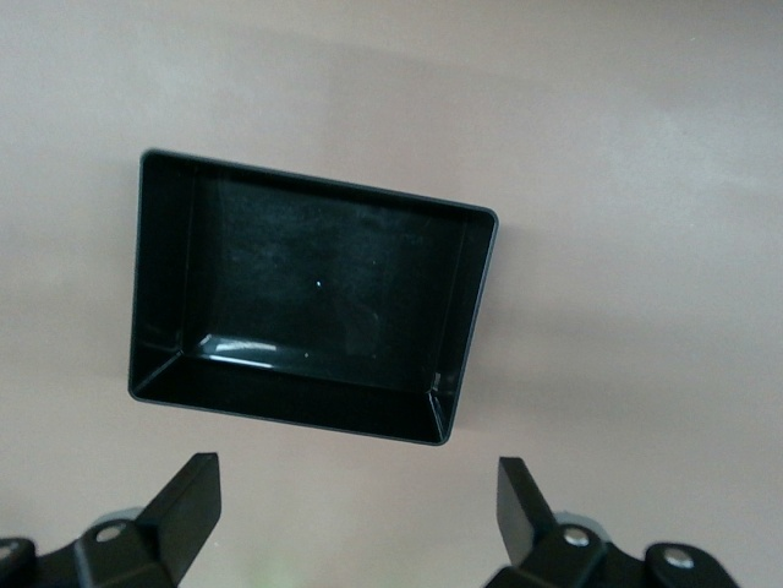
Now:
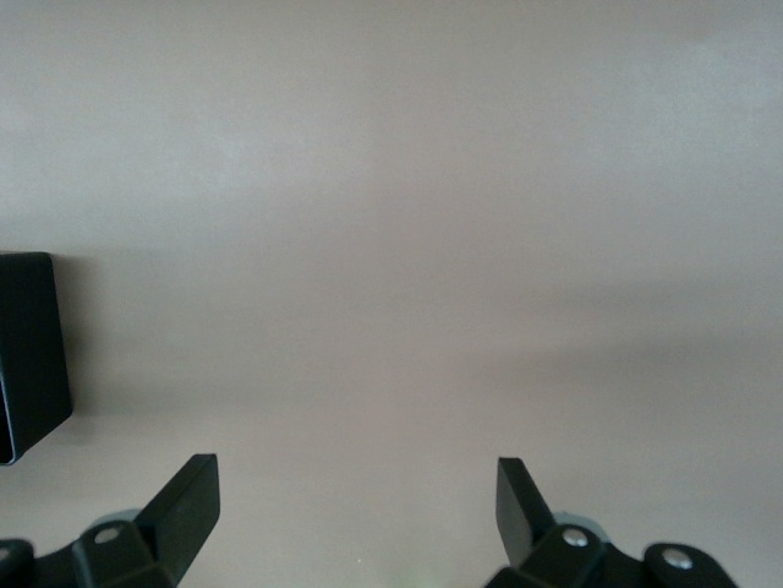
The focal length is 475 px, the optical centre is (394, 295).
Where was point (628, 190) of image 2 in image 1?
[567, 236]
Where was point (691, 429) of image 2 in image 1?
[569, 477]
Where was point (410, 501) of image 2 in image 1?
[282, 494]
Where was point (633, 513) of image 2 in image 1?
[496, 545]
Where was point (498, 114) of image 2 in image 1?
[461, 126]
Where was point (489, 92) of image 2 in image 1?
[458, 101]
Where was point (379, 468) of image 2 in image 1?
[257, 455]
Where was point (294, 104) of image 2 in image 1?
[250, 53]
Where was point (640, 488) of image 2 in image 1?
hidden
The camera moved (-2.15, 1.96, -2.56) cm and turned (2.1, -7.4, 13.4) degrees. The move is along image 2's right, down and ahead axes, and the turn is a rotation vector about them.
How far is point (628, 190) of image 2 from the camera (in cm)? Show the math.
Match in image 1: (567, 236)
Lens distortion: small
Without the rotation = (567, 236) rotated by (-2.1, 7.4, -13.4) degrees = (621, 203)
Parallax in y = 203 - 190 = 13 px
Pixels from centre = 203 - 295 = -92 px
Depth = (focal length * move down - pixels from centre * move ahead) / parallax = (475 * 1.96 - (-92) * (-2.56)) / 13 = (931 - 235.52) / 13 = 695.48 / 13 = 53.5 cm
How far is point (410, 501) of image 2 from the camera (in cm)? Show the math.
Match in image 1: (282, 494)
Lens distortion: small
Without the rotation = (282, 494) rotated by (-2.1, 7.4, -13.4) degrees = (394, 525)
Parallax in y = 525 - 501 = 24 px
Pixels from centre = 525 - 295 = 230 px
Depth = (focal length * move down - pixels from centre * move ahead) / parallax = (475 * 1.96 - 230 * (-2.56)) / 24 = (931 - (-588.8)) / 24 = 1519.8 / 24 = 63.3 cm
